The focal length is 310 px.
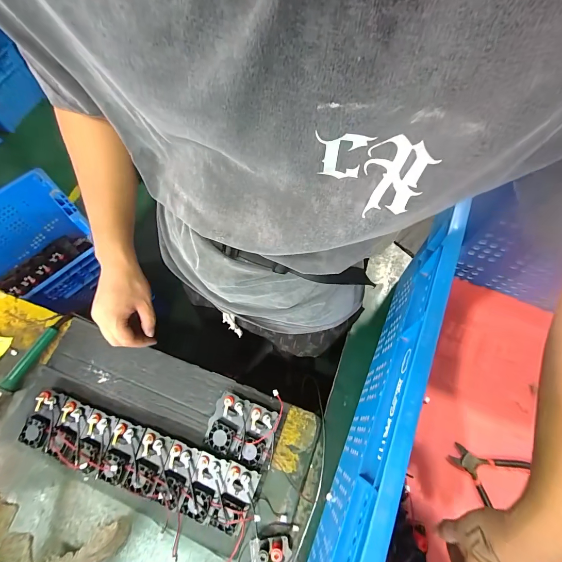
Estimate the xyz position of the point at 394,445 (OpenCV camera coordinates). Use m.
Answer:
(0.084, 0.121, 0.226)

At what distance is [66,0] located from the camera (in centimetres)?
18.0

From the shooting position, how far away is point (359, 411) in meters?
0.47

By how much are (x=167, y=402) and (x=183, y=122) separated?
47.0 cm

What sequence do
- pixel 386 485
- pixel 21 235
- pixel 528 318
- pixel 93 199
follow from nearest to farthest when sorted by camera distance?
pixel 386 485 < pixel 93 199 < pixel 528 318 < pixel 21 235

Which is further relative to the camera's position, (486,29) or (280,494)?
(280,494)

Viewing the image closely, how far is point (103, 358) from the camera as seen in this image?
56.7cm

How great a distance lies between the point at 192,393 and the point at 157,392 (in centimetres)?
6.5

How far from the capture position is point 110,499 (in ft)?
1.55

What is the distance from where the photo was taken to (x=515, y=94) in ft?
0.45

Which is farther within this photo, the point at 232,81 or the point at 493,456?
the point at 493,456

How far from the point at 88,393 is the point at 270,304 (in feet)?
1.23

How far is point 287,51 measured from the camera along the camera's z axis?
16.0 cm

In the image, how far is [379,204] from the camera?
0.21 meters

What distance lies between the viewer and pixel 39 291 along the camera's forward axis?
78.0cm

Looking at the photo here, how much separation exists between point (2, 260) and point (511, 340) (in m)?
1.46

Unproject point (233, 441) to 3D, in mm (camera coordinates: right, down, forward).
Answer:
(-76, 254, 487)

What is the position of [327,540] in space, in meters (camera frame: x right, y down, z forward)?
(0.056, 0.312, 0.369)

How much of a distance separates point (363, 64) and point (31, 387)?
0.69 m

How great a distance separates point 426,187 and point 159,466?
52.3 cm

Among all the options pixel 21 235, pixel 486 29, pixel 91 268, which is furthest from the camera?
pixel 21 235

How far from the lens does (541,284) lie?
0.43 meters

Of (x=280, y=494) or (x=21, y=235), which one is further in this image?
(x=21, y=235)
